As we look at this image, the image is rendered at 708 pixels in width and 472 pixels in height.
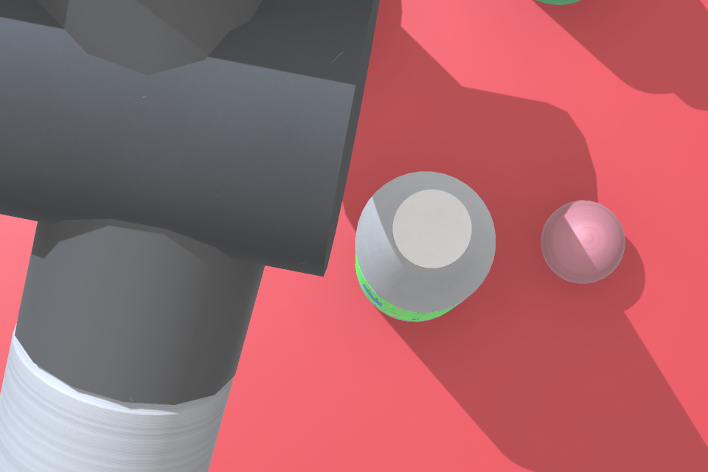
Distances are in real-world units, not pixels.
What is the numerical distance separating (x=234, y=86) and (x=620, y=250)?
1.468 ft

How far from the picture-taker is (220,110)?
351 millimetres

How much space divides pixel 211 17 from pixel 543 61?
47.9 cm

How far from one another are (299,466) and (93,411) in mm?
408

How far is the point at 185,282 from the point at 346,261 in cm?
42.2

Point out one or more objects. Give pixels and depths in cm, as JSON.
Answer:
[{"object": "bottle", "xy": [423, 245], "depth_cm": 61.8}]

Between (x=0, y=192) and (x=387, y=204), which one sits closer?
(x=0, y=192)

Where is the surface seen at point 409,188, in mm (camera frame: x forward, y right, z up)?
(658, 22, 19)

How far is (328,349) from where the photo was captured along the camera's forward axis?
2.613 feet

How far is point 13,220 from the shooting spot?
802 mm

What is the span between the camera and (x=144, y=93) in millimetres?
351

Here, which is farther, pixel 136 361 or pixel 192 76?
pixel 136 361

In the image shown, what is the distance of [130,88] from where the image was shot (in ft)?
1.151

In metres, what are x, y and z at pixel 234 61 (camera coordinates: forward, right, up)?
(0.351, -0.026, 0.037)

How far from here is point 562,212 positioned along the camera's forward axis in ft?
2.532

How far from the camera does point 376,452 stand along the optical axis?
79.2 cm

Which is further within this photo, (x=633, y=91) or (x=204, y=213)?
(x=633, y=91)

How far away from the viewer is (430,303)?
0.665 m
